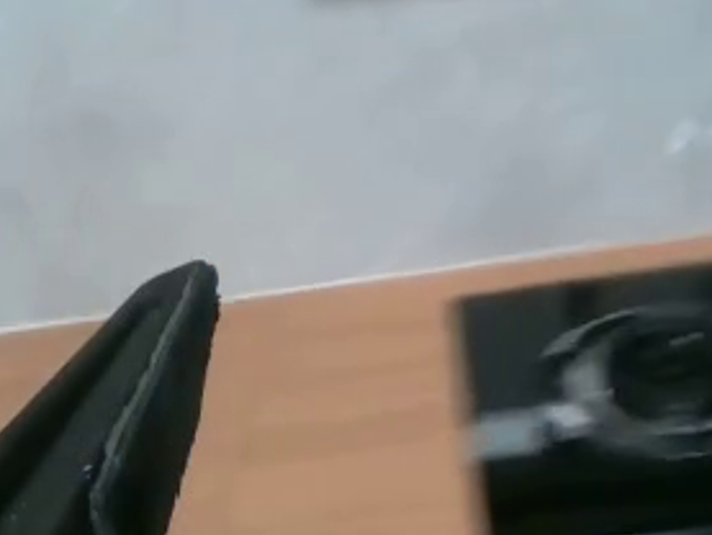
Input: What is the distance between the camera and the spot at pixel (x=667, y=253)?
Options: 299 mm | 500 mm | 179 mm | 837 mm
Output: 837 mm
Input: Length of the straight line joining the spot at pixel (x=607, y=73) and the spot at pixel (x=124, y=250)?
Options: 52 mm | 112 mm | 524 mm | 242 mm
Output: 524 mm
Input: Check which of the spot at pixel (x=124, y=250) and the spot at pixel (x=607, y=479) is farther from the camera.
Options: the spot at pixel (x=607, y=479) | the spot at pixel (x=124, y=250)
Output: the spot at pixel (x=124, y=250)
